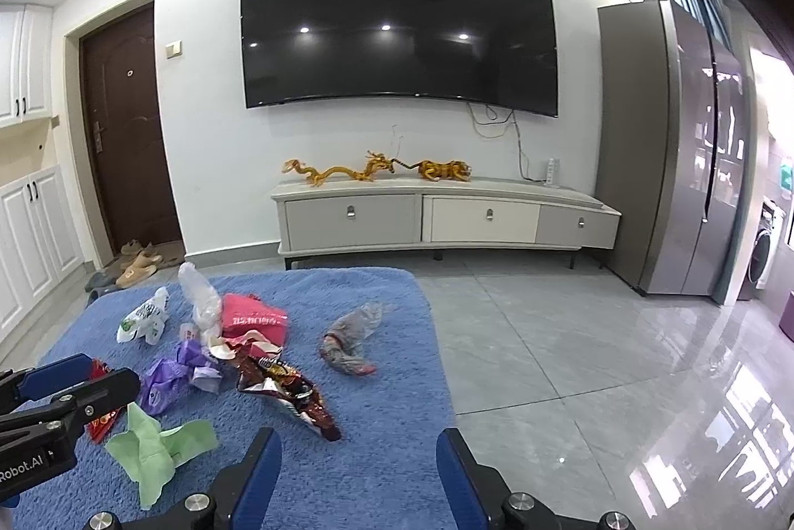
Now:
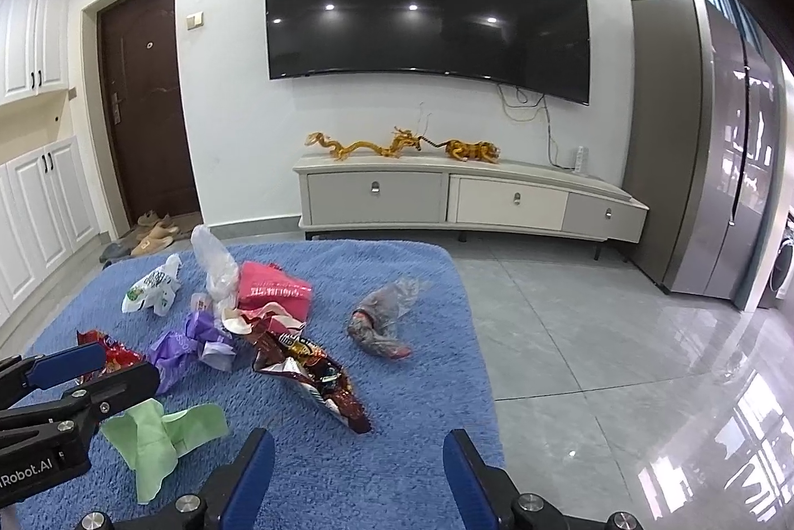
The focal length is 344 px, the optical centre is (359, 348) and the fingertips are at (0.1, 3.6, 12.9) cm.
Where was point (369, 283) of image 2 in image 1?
[339, 308]
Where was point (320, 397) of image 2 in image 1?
[296, 411]
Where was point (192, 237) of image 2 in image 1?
[179, 273]
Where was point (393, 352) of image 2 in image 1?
[359, 370]
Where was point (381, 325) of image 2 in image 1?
[349, 346]
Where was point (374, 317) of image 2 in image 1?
[343, 340]
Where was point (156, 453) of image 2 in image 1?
[156, 463]
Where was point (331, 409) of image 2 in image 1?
[305, 421]
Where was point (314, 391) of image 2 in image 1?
[290, 406]
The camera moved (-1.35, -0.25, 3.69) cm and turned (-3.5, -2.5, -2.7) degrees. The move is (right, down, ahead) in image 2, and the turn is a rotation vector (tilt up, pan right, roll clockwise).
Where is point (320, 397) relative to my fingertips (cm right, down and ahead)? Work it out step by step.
Match in image 1: (296, 411)
Lens distortion: too large to triangulate
Depth by eye ~ 22.6 cm
Right of the camera = (x - centre x) * depth / focal length = (320 - 359) * 22.6 / 344 = -2.6 cm
Down from the camera = (y - centre y) * depth / focal length = (397 - 348) * 22.6 / 344 = 3.2 cm
From the fingertips = (right, down, depth) - fingertips = (-2.6, 3.2, 22.6) - (0.1, 3.6, 12.9) = (-2.7, -0.4, 9.7) cm
Would the fingertips close on that exact spot? no
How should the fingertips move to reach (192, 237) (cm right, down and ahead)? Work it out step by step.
Match in image 1: (179, 273)
Lens distortion: too large to triangulate
Depth by eye ~ 26.9 cm
Right of the camera ~ -14.8 cm
Down from the camera ~ -9.9 cm
From the fingertips = (right, down, depth) - fingertips = (-14.8, -9.9, 26.9) - (0.1, 3.6, 12.9) = (-14.9, -13.5, 14.0) cm
Would the fingertips close on that exact spot? no
